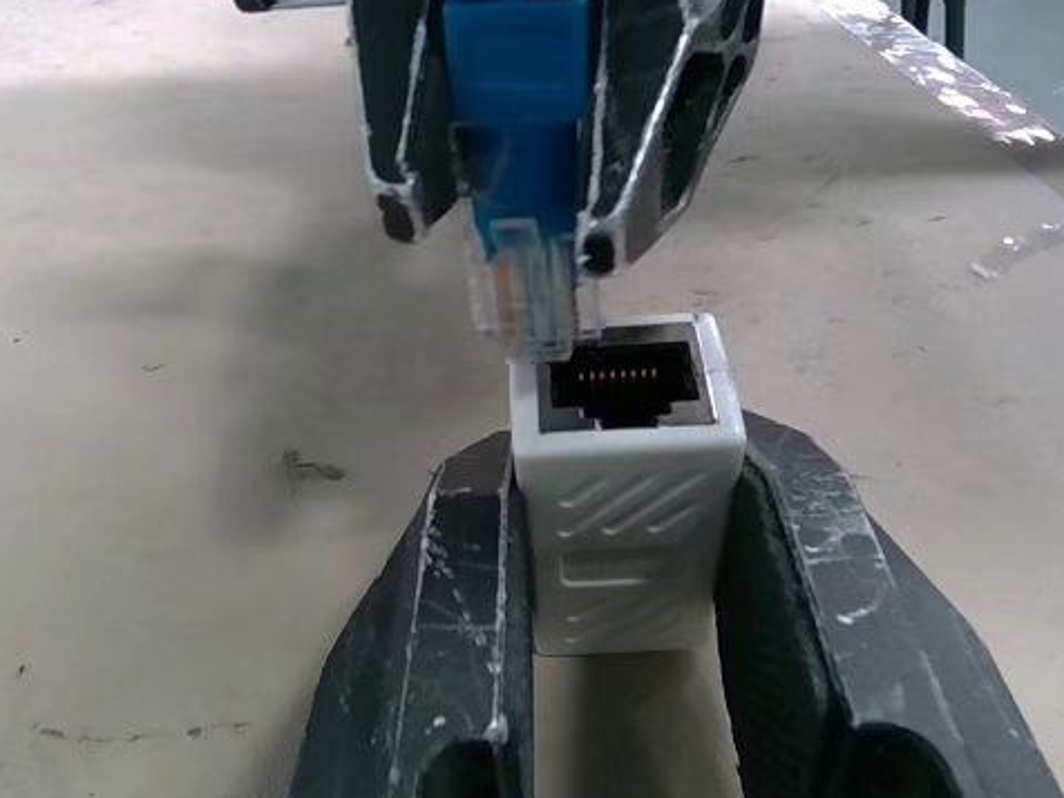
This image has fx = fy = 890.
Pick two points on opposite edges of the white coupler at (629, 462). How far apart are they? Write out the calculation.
Actual size ≈ 3.4 cm
Endpoints: (613, 327), (653, 651)
Size in pixels = √((653 - 613)² + (651 - 327)²) = 326 px
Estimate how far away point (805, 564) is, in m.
0.07
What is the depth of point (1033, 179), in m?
0.17
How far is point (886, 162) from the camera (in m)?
0.17
